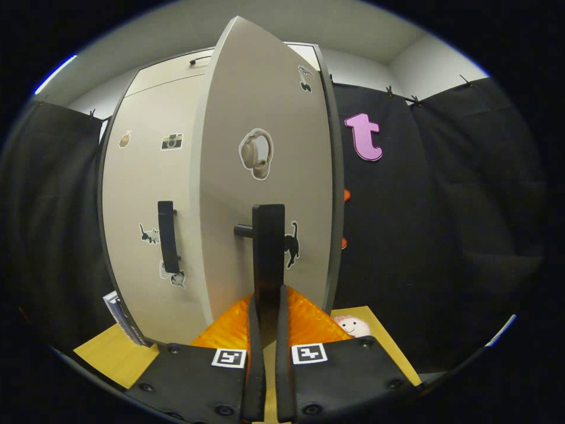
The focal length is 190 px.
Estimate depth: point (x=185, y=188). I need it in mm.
Looks like 143 millimetres.
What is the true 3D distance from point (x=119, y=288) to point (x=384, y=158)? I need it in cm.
Best guess: 52.3 centimetres.
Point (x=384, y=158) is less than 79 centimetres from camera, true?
Yes.
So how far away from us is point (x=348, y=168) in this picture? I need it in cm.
It's roughly 34.8 centimetres from the lens.
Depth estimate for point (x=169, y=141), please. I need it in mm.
Roughly 141 millimetres.
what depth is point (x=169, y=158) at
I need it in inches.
The depth is 5.6 inches.
